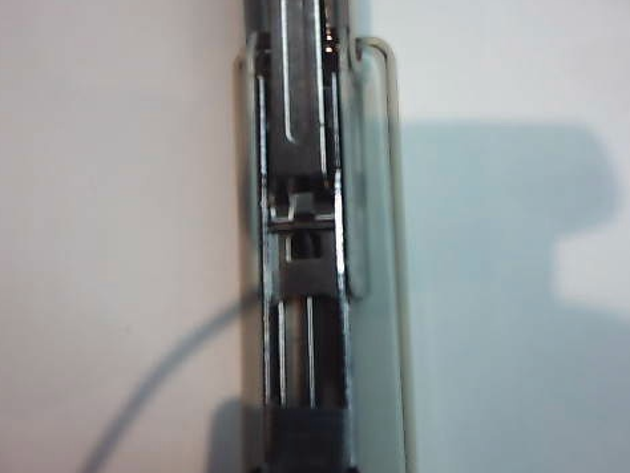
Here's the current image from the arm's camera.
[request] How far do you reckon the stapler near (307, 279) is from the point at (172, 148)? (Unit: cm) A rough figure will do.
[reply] 6
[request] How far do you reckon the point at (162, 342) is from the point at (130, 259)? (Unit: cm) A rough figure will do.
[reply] 2
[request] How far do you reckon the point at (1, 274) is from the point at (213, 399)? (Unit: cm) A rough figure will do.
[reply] 6
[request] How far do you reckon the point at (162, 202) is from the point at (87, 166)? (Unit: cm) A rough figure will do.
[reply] 2
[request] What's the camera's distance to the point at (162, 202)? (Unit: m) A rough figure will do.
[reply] 0.14
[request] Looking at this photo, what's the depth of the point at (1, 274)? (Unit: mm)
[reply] 149
